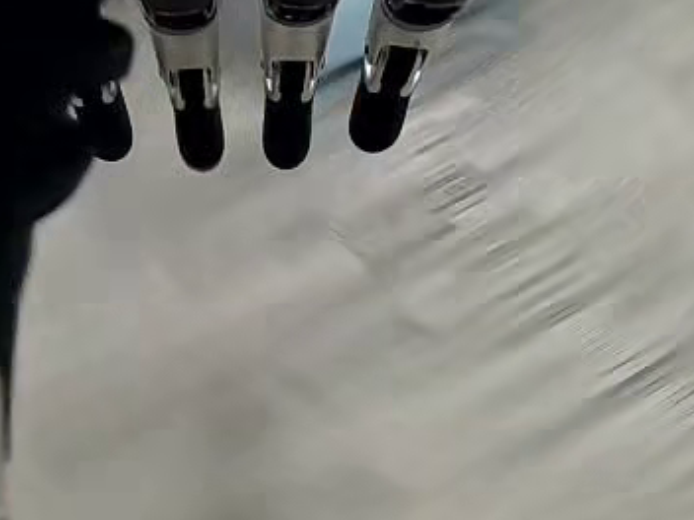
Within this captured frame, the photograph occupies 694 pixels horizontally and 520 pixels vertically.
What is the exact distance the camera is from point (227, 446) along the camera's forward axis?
0.613 meters

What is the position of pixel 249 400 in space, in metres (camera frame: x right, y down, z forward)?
(-0.103, 0.150, 0.644)

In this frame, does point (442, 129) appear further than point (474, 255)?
Yes

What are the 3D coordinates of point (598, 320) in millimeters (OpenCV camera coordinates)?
(261, 66, 719)

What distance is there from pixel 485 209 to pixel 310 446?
1.230 feet

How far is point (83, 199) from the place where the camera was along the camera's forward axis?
82.1 centimetres

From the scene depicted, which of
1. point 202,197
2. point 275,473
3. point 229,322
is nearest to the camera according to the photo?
point 275,473

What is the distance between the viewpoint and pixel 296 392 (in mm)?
652

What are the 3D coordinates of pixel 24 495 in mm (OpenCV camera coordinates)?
(-323, 238, 571)

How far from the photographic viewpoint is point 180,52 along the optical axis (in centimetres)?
15.2

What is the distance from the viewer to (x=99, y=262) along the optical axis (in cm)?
75.3

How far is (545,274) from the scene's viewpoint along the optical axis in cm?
75.5

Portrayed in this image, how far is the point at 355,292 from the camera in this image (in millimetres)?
733

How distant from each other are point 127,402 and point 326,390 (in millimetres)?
216

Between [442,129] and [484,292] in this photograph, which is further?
[442,129]

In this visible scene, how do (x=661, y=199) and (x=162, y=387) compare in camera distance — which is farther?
(x=661, y=199)

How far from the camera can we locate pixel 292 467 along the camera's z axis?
23.67 inches

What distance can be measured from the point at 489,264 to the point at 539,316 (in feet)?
0.267

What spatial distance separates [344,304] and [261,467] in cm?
21.3

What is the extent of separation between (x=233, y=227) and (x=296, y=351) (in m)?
0.203

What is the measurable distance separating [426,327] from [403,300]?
43 millimetres

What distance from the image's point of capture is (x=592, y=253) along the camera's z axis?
2.546 feet

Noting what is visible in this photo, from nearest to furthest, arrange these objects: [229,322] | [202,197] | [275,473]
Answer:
[275,473], [229,322], [202,197]
